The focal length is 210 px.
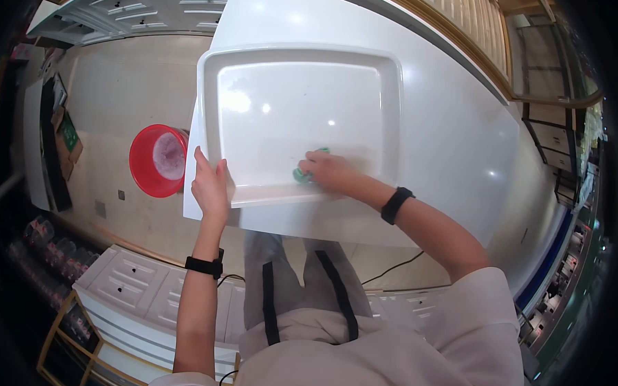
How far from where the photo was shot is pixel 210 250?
0.32 m

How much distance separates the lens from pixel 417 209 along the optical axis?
27.8 centimetres

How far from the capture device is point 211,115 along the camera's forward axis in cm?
37.5

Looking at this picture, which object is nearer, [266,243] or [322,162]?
[322,162]

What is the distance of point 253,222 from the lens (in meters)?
0.47

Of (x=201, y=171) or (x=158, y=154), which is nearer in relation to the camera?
(x=201, y=171)

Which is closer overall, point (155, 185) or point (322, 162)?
point (322, 162)

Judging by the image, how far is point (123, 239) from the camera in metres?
1.03

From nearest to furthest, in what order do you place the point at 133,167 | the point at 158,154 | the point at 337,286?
the point at 337,286
the point at 133,167
the point at 158,154

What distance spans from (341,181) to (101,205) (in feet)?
5.52

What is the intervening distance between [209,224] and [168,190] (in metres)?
0.70

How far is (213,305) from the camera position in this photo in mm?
286

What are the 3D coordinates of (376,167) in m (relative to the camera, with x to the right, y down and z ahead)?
(0.157, -0.059, 0.472)

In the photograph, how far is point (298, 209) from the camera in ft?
1.57

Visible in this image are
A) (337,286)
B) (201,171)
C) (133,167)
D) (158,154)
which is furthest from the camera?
(158,154)

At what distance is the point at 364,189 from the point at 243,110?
28.0 centimetres

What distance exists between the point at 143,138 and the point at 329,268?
0.95m

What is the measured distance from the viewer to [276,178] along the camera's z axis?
44.1 cm

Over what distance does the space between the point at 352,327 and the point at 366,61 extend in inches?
22.62

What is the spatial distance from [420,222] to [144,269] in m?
1.52

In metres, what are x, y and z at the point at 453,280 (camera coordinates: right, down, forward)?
(0.183, 0.110, 0.204)

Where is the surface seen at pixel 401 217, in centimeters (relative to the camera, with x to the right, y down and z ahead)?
(13.7, 3.6, 29.0)

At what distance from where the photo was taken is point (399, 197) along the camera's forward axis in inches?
12.20
